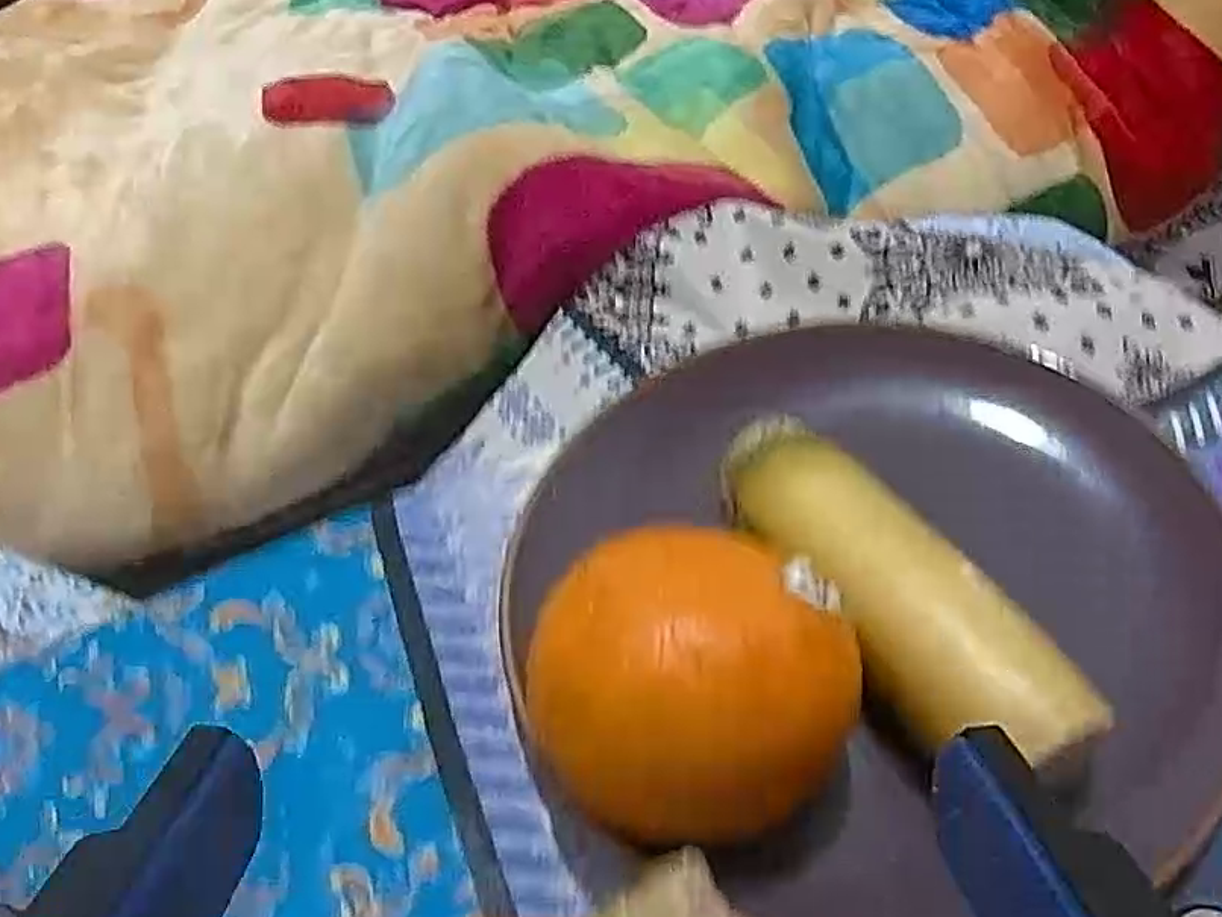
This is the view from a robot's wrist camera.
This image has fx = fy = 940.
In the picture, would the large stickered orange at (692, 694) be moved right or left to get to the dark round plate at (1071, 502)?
Right
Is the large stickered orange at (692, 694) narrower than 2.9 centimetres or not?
Nope
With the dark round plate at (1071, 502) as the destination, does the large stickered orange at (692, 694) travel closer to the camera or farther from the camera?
Farther
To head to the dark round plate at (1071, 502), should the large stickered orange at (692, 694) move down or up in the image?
Up
